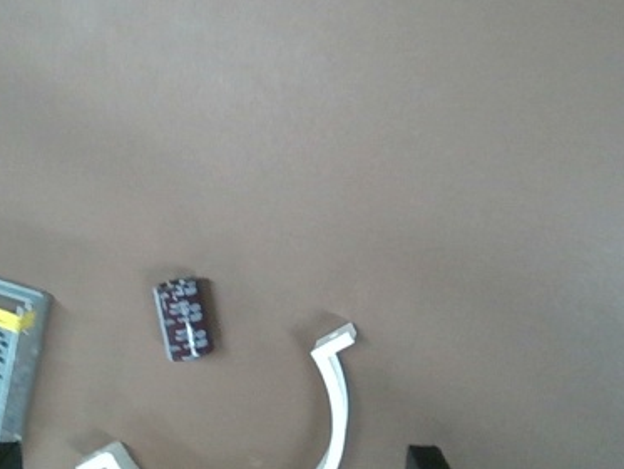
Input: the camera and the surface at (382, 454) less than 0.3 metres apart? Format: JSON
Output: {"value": false}
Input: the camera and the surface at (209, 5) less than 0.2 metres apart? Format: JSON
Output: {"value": false}
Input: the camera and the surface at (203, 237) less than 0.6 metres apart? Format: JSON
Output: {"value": true}
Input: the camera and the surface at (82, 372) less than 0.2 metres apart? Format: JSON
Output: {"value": false}
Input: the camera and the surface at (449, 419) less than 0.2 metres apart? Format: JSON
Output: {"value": false}
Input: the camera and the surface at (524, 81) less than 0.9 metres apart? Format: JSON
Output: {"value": true}
